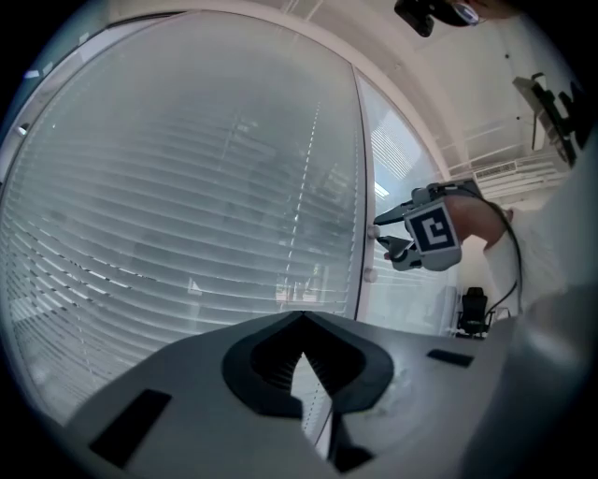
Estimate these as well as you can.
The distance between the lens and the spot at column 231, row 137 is 21.1 cm.
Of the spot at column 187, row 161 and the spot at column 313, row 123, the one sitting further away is the spot at column 313, row 123.
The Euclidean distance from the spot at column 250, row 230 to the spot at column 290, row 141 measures 21.0 cm.
